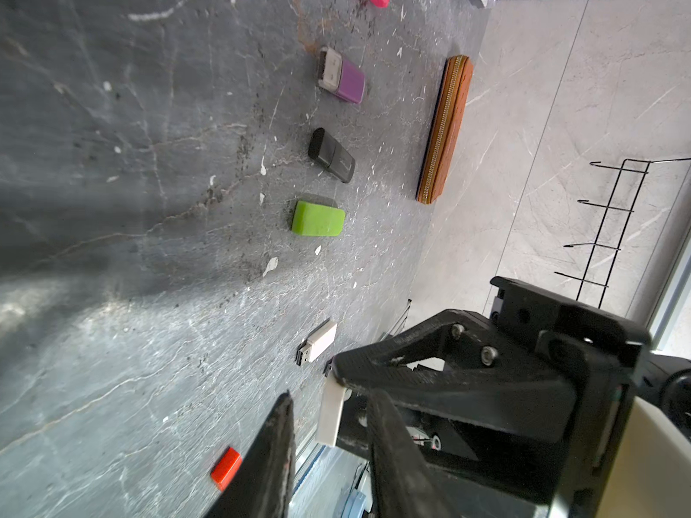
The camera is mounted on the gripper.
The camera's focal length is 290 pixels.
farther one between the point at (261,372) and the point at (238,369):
The point at (261,372)
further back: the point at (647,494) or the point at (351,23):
The point at (351,23)
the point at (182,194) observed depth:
10 cm
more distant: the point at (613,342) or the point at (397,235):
The point at (397,235)
